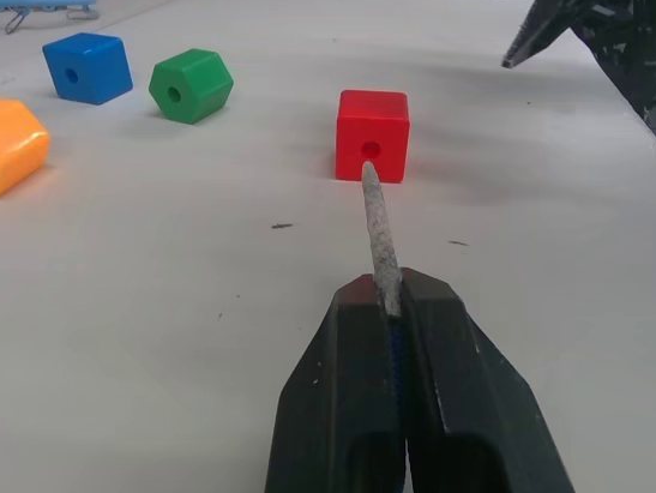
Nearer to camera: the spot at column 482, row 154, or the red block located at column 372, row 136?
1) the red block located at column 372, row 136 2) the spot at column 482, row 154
1

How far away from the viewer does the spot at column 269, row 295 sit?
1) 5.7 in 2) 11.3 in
1

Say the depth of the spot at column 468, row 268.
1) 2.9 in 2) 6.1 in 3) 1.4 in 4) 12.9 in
2

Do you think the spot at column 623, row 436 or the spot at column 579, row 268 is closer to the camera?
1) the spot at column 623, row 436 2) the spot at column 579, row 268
1

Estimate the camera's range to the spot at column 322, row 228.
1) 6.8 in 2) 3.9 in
1

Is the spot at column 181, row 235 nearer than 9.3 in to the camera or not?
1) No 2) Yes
2

